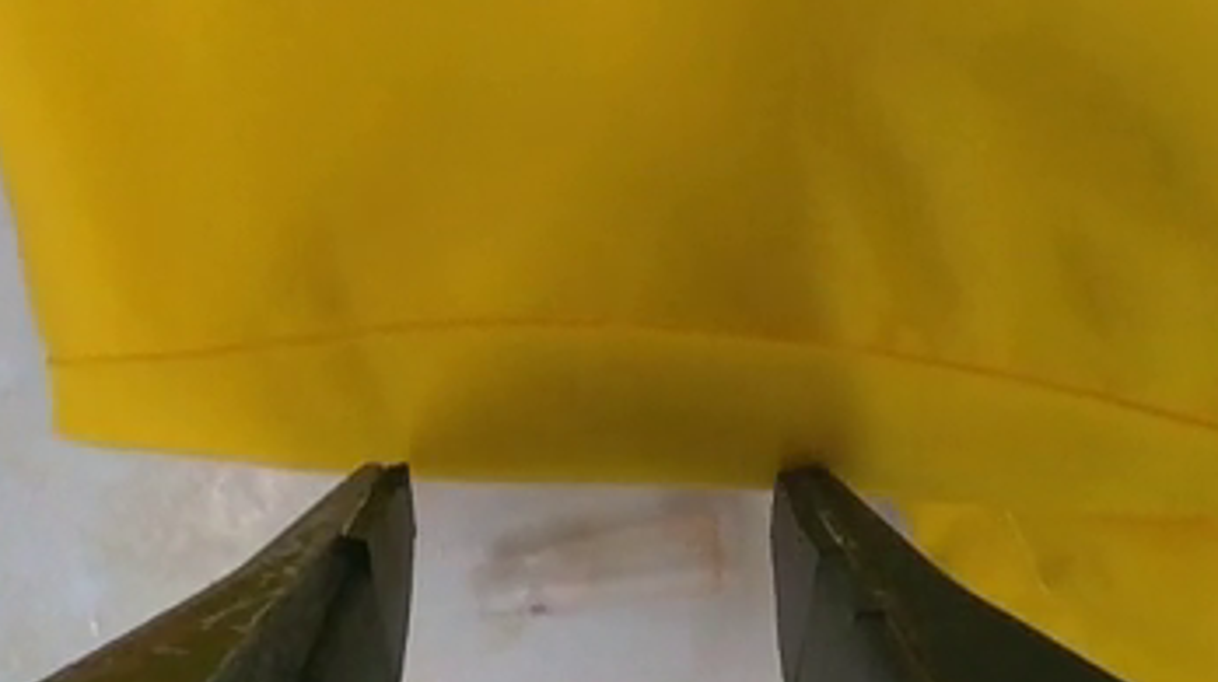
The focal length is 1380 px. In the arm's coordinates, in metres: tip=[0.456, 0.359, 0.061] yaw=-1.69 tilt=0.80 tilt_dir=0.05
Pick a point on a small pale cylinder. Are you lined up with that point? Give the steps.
Small pale cylinder: at (596, 550)
Going straight down, the gripper lands at: (615, 492)
Error right in the image ≈ -0.006 m
Error up in the image ≈ -0.014 m
Image right, in the arm's axes = (cos(yaw), sin(yaw)) = (cos(-1.69), sin(-1.69)) = (-0.119, -0.993)
Image up, in the arm's axes = (-sin(yaw), cos(yaw)) = (0.993, -0.119)
Move = error right * image right + error up * image up = -0.006 * (-0.119, -0.993) + (-0.014) * (0.993, -0.119) = (-0.013, 0.008) m
Target = tip + move = (0.456, 0.359) + (-0.013, 0.008) = (0.443, 0.367) m
Length of the move = sqrt((-0.013)^2 + 0.008^2) = 0.015 m
Lined up (within 0.02 m)? 0.015 < 0.02, so yes
